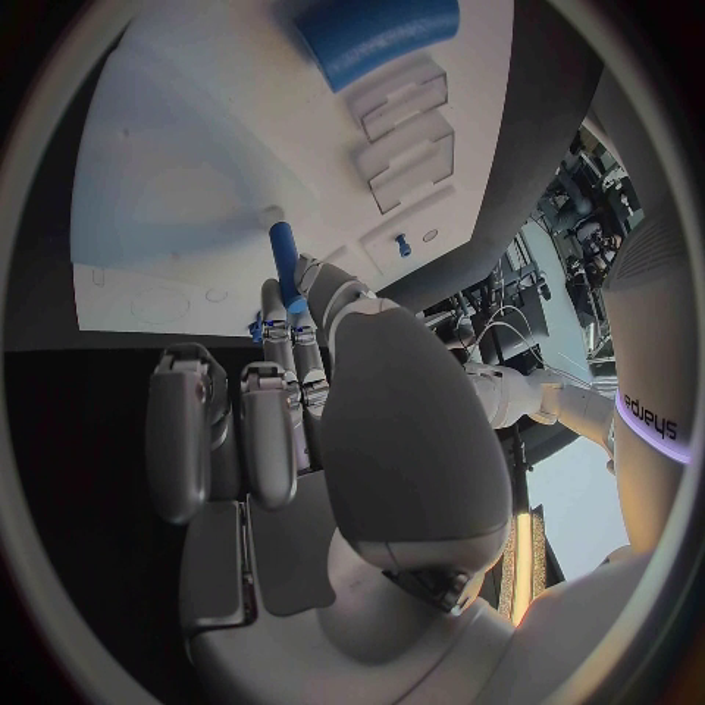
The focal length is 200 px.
(1) 0.23 m: is the thin blue peg near 282,253 farther than that from the camera? Write 1 for yes and 0 for no.
Solution: 0
(2) Which object lies further away from the lens, point 260,210 or point 472,210?
Solution: point 472,210
(3) closer one? point 181,303 / point 503,241
Solution: point 181,303
(4) Find out if point 193,300 is farther than 0.13 m from the camera
Write 1 for yes and 0 for no.
Solution: 1
(5) How much distance separates the camera from point 306,238? A rough figure will do.
Solution: 0.17 m
(6) what is distance of point 221,265 to the camera
A rough figure will do.
Solution: 0.15 m
(7) Estimate, in the real 3D scene, the distance from the thin blue peg near 282,253 to point 306,238. A rough figure will do.
Solution: 0.05 m
